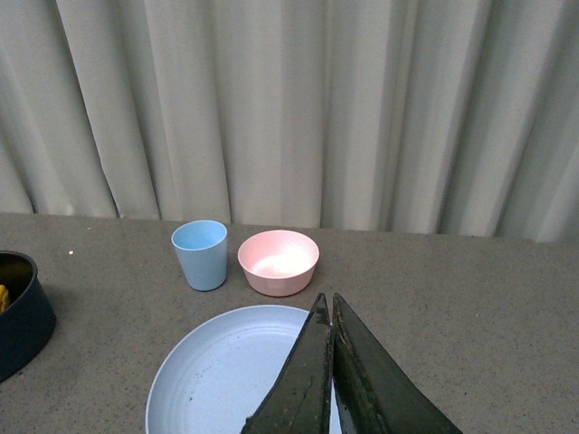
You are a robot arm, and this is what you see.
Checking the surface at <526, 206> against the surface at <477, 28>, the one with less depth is the surface at <477, 28>.
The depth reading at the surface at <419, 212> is 66.1 cm.
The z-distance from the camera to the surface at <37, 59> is 55.5 cm.
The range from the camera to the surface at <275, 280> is 48.6 cm.
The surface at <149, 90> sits 59.1 cm from the camera.
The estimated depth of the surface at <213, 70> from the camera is 56.4 cm.
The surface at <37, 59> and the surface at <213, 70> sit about 27.3 cm from each other.
